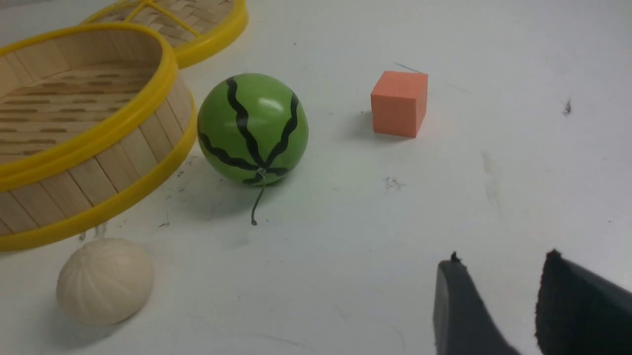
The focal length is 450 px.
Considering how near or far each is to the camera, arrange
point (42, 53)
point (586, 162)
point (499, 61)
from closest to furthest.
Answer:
point (586, 162) → point (499, 61) → point (42, 53)

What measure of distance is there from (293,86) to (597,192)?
0.267 m

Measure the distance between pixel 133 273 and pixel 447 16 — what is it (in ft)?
1.284

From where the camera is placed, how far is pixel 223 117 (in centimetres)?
28.4

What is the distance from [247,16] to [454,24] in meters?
0.244

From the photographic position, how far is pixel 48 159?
28.7cm

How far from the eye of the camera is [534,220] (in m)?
0.273

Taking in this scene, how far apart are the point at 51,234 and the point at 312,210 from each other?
18.8 cm

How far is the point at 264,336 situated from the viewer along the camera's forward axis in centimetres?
24.7

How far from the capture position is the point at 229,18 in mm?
507

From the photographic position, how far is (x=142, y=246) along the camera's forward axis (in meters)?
0.310

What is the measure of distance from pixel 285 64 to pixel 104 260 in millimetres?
277

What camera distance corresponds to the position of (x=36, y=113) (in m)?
0.400

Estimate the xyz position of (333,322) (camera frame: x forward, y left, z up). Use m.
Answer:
(0.247, -0.004, -0.075)

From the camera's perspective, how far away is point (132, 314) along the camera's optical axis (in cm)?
27.1

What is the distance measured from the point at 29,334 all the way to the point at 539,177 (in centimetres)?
33.6

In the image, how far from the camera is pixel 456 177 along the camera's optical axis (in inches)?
12.15

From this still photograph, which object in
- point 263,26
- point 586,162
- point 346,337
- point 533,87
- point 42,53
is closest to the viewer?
point 346,337

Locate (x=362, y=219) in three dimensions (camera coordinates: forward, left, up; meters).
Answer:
(0.296, -0.025, -0.023)

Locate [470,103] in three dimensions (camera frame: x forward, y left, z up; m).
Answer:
(0.363, -0.117, 0.067)

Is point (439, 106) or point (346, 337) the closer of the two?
point (346, 337)

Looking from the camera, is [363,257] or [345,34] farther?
[345,34]

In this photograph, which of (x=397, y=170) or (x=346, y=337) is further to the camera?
(x=397, y=170)
